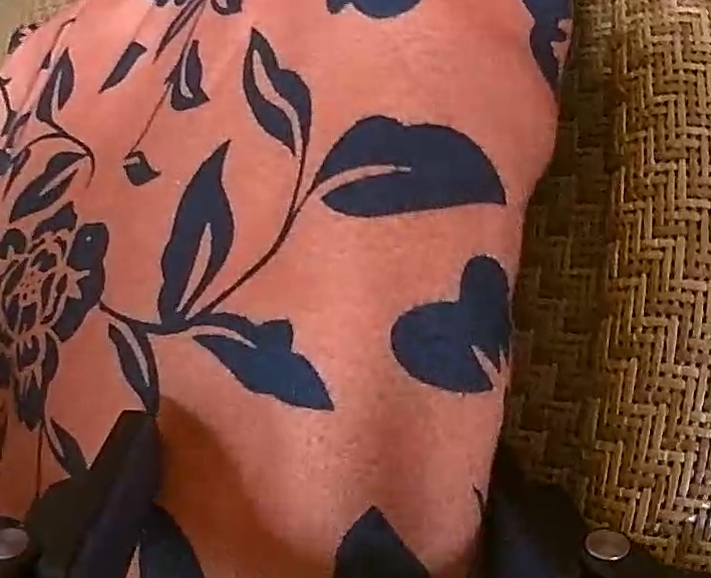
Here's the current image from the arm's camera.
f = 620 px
[INFO] depth at point (x=581, y=544): 8 cm.
[INFO] farther target (point (x=484, y=385), point (x=36, y=564)): Point (x=484, y=385).
[INFO] camera-to-point (x=78, y=554) distance: 7 cm.
[INFO] point (x=432, y=507) depth: 9 cm.
[INFO] distance between point (x=459, y=528) and point (x=78, y=554): 5 cm.
